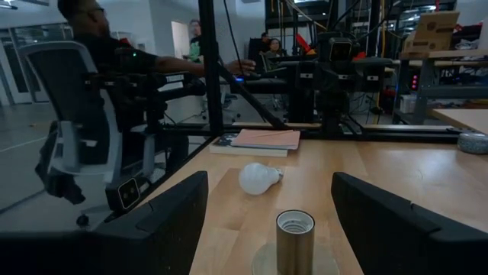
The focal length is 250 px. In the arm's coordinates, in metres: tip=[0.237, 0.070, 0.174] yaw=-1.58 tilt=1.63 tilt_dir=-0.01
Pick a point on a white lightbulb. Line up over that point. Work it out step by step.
White lightbulb: pixel (260, 176)
Going straight down, the gripper lands: below the picture
Offset right in the picture ≈ 0.007 m
Offset up in the picture ≈ 0.314 m
Picture right, in the arm's axes = (cos(yaw), sin(yaw)) = (cos(-1.58), sin(-1.58)) = (-0.009, -1.000)
Picture up, in the arm's axes = (-sin(yaw), cos(yaw)) = (1.000, -0.009)
Move = offset right * picture right + offset up * picture up = 0.007 * (-0.009, -1.000) + 0.314 * (1.000, -0.009) = (0.314, -0.010) m
Goal = tip + move = (0.237, 0.070) + (0.314, -0.010) = (0.551, 0.060) m
Length of the move = sqrt(0.314^2 + (-0.010)^2) = 0.314 m
Lined up already (within 0.02 m)? 0.314 >= 0.02, so no
